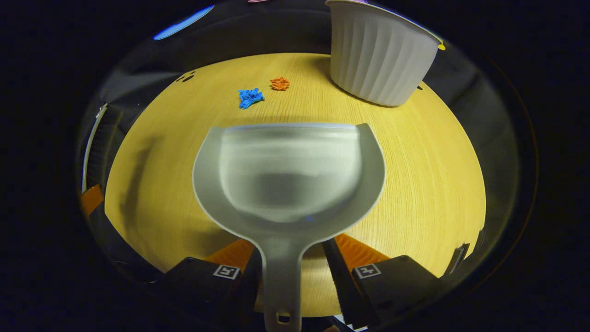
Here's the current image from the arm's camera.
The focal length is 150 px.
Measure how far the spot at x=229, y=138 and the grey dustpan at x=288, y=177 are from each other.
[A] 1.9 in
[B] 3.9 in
[B] 3.9 in
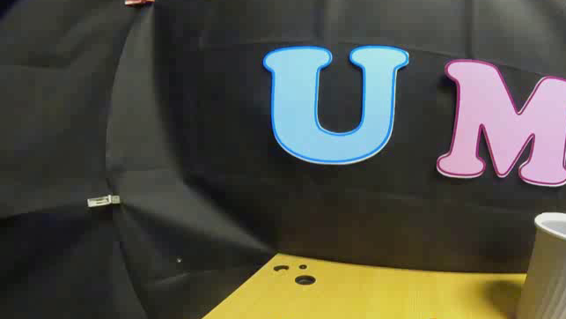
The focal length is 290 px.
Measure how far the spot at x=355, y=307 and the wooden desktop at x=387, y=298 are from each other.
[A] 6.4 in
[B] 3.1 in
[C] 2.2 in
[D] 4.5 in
[B] 3.1 in
